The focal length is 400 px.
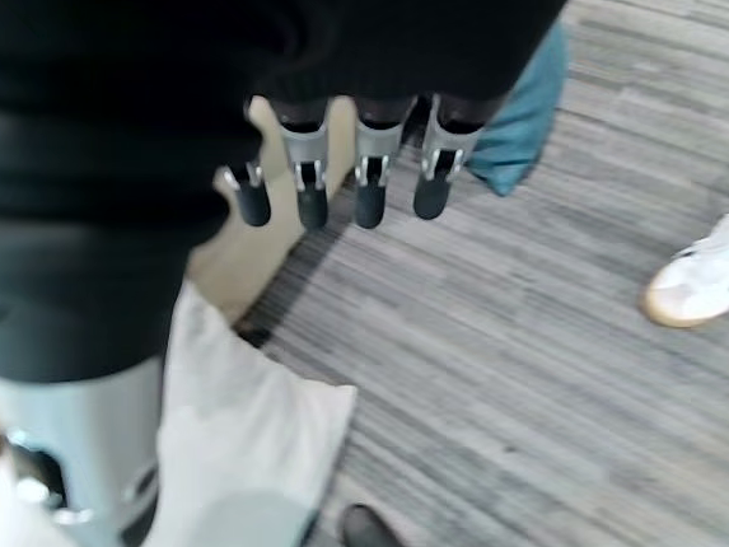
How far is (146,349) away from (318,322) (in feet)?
2.290

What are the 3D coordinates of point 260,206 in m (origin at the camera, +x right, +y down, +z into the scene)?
(-0.044, -0.028, 0.169)

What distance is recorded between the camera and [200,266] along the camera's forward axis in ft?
1.810

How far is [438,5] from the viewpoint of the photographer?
6.3 cm

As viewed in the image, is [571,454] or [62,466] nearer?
[62,466]

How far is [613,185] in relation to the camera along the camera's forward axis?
74.7 centimetres

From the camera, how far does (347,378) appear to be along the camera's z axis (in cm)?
69.6

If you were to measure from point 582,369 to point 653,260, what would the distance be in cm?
22.2

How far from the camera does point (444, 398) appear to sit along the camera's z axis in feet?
2.128

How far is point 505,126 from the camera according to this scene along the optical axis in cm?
73.9

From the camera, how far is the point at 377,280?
0.764 metres

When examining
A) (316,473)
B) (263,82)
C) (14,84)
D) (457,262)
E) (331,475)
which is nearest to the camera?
(14,84)

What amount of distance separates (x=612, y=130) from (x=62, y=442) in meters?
0.946

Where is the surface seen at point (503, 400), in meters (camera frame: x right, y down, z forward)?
(0.214, 0.197, 0.631)

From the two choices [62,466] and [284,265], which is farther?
[284,265]

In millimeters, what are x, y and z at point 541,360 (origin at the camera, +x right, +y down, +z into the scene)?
(277, 138, 645)

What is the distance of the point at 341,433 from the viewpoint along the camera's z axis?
561mm

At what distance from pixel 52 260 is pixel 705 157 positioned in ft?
3.123

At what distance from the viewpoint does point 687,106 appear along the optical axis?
782mm

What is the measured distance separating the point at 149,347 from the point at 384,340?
2.173ft

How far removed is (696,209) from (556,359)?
13.89 inches

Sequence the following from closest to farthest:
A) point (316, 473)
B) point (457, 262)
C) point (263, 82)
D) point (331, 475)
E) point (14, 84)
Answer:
point (14, 84) → point (263, 82) → point (316, 473) → point (331, 475) → point (457, 262)
